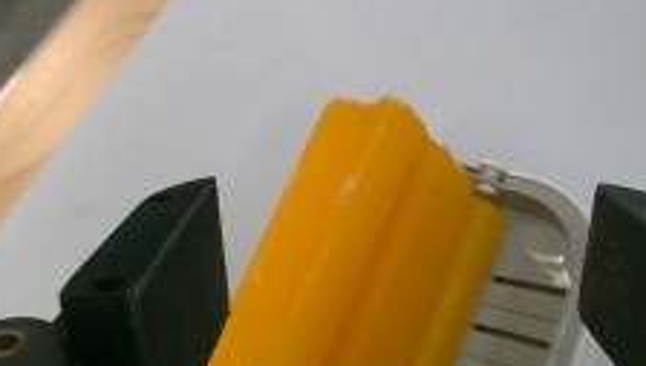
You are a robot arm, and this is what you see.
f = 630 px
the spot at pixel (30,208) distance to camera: 28.2 centimeters
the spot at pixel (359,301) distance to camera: 17.7 centimeters
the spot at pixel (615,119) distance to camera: 24.6 centimeters
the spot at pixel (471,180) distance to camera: 20.3 centimeters
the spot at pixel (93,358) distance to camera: 7.8 centimeters
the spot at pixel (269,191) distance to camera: 26.3 centimeters
